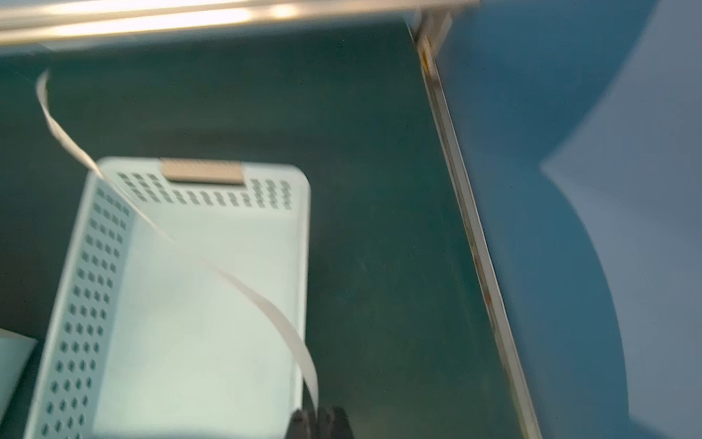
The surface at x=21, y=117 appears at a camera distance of 41 cm.
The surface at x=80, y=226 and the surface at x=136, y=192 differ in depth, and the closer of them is the surface at x=80, y=226.
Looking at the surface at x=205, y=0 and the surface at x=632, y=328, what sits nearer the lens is the surface at x=632, y=328.
